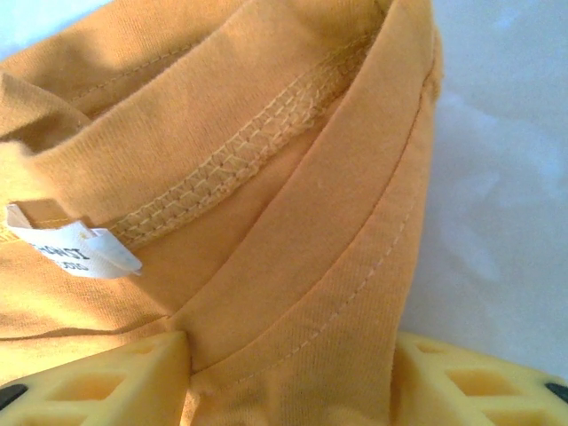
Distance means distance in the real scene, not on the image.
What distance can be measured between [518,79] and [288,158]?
5.5cm

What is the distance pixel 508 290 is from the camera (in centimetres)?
8.4

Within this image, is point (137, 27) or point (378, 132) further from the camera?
point (137, 27)

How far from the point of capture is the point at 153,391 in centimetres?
6.8

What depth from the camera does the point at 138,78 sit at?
96 millimetres

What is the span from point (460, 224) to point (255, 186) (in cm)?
5.1

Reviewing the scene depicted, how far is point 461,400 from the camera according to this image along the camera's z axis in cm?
5.8

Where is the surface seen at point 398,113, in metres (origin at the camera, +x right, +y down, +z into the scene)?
(0.023, -0.021, 0.069)

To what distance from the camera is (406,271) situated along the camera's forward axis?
0.072 metres

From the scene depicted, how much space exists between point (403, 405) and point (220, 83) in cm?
7.9

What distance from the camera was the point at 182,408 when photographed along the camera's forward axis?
84 millimetres

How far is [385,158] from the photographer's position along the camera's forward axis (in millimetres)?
69

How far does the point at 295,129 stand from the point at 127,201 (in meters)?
0.040

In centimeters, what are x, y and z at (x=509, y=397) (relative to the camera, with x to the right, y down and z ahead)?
(3.8, 3.0, 5.8)

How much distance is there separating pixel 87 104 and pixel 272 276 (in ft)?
0.243

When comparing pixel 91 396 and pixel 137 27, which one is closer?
pixel 91 396

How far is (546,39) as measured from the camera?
0.076 m

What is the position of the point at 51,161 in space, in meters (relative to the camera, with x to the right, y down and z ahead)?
(-0.049, -0.012, 0.073)

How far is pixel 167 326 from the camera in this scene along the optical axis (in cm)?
8.9
